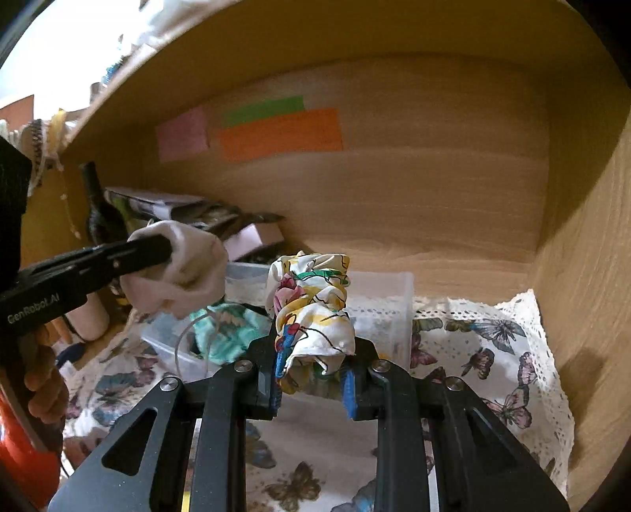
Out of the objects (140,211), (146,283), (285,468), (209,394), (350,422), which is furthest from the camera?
(140,211)

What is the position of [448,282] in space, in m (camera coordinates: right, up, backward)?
(0.226, -0.034, -0.350)

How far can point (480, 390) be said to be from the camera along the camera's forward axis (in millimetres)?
173

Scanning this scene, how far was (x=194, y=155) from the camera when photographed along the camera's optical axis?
0.393m

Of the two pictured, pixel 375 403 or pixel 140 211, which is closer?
pixel 375 403

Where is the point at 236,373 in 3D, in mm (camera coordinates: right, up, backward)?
(-25, -38, -73)

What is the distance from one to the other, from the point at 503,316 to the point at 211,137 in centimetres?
52.9

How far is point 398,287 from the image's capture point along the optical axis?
0.859ft

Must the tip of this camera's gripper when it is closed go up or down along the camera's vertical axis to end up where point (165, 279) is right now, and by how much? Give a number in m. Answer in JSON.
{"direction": "up", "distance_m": 0.026}

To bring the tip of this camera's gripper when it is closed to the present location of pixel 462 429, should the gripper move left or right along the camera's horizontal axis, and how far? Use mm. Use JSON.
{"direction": "right", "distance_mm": 41}

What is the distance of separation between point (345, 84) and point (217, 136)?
232 millimetres

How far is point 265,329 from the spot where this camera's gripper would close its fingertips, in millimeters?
118

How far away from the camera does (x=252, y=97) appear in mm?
306

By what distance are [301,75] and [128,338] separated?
1.568 ft

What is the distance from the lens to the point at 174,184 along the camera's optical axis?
17.33 inches

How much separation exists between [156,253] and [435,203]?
329 mm

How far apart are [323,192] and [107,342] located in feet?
1.494

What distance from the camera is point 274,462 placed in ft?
0.491

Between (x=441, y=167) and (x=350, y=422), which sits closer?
(x=350, y=422)

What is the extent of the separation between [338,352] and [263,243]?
0.955ft

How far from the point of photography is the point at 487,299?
0.333 metres

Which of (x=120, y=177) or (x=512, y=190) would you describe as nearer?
(x=512, y=190)

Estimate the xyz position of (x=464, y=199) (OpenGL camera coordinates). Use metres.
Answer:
(0.216, 0.086, -0.281)

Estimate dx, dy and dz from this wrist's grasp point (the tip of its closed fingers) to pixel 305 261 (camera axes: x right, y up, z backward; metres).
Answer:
(-0.003, 0.036, -0.004)

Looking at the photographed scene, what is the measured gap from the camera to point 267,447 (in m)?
0.162

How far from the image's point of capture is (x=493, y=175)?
0.246 m

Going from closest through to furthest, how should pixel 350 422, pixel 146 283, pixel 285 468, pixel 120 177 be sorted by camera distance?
1. pixel 146 283
2. pixel 285 468
3. pixel 350 422
4. pixel 120 177
